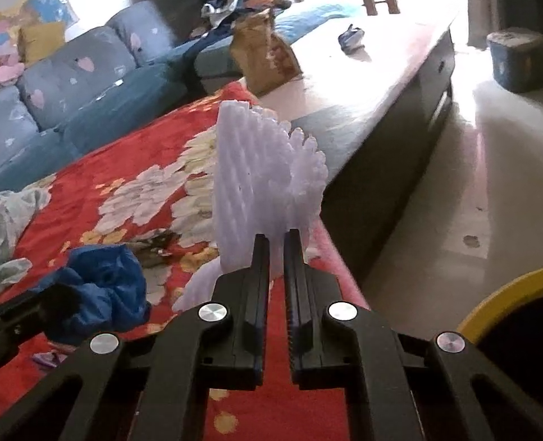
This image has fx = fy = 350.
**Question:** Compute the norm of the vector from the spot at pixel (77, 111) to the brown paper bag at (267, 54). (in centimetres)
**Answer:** approximately 174.5 cm

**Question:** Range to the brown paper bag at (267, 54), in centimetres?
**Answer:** approximately 97.4 cm

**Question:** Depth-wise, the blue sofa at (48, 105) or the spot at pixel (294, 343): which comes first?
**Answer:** the spot at pixel (294, 343)

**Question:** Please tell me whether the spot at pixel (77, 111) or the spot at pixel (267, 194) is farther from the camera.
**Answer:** the spot at pixel (77, 111)

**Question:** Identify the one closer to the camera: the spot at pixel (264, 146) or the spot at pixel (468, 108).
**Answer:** the spot at pixel (264, 146)

